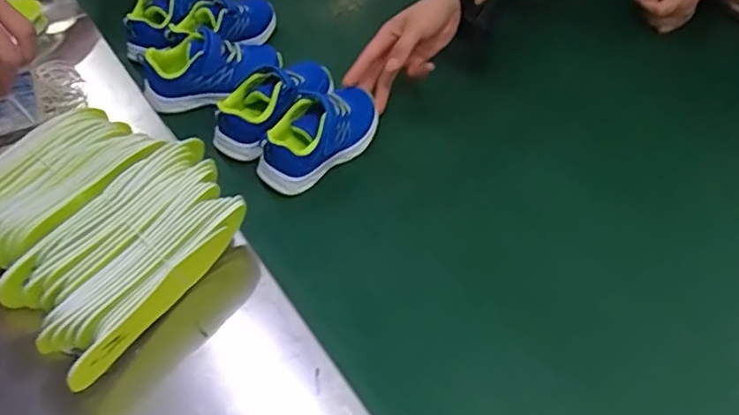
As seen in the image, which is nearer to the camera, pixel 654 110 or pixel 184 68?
pixel 184 68

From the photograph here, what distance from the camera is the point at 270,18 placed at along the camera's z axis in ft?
2.69

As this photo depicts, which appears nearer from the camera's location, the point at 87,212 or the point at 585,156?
the point at 87,212

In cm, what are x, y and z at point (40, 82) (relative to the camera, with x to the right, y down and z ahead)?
(-39.3, -14.9, 69.2)

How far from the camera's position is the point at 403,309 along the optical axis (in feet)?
1.87

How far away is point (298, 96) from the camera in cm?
63.5

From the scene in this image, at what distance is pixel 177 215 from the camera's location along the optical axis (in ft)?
1.57

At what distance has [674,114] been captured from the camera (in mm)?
821

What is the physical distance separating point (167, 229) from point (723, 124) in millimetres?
736

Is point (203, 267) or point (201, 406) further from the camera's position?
point (203, 267)

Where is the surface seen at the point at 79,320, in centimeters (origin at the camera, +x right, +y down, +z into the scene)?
(-20.7, 8.0, 41.8)

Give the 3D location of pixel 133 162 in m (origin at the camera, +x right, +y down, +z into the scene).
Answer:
(-0.205, -0.040, 0.510)

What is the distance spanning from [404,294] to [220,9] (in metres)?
0.45

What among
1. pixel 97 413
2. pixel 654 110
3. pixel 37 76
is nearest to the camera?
pixel 97 413

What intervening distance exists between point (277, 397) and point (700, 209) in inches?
20.40

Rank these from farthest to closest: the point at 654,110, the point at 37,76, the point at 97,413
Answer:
the point at 654,110 > the point at 37,76 > the point at 97,413

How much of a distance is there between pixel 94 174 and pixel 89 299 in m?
0.12

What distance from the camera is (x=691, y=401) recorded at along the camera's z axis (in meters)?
0.54

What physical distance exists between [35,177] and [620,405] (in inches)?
21.83

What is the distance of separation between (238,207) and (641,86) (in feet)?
1.98

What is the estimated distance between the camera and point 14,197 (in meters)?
0.49

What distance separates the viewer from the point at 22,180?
0.50 m

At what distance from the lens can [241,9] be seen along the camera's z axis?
2.546ft
